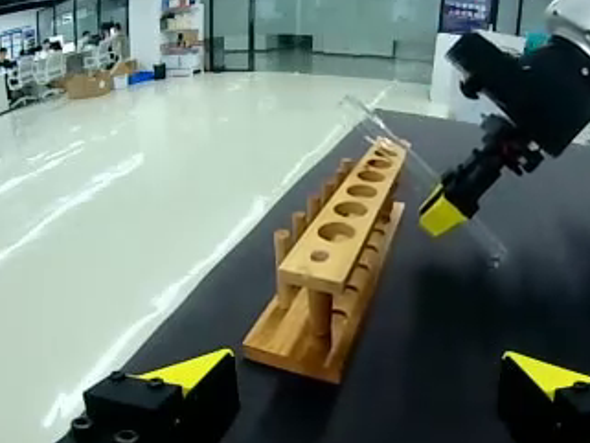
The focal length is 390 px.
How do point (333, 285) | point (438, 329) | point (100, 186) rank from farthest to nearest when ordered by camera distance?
point (100, 186), point (438, 329), point (333, 285)

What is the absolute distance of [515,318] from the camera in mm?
270

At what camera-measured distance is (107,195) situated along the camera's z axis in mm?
2615

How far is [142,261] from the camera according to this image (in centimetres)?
188.6

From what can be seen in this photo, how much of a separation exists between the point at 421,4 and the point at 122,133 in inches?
184.16

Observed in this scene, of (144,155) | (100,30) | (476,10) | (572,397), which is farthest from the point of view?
(100,30)

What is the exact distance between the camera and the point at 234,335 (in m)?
0.283

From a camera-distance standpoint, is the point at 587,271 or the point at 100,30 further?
the point at 100,30

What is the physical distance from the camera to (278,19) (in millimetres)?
5853

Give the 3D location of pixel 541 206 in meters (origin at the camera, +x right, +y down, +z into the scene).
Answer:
(0.328, -0.020, 0.444)

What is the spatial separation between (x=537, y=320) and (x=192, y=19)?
6830mm

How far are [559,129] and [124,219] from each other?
244.1 centimetres

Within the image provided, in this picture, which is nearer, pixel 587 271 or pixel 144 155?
pixel 587 271

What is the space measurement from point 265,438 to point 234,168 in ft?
9.268

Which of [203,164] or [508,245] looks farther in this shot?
[203,164]

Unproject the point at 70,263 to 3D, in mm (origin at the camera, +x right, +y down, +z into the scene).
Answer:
(-1257, 226, 1875)

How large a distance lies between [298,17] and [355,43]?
1061mm

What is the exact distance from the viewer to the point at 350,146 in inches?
26.28

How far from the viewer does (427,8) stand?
202.32 inches

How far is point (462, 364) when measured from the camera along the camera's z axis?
238 millimetres

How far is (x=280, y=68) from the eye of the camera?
6.037 meters

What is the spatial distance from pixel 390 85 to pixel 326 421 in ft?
16.874

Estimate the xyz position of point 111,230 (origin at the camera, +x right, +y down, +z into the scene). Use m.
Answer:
(-1.129, 0.056, 2.170)
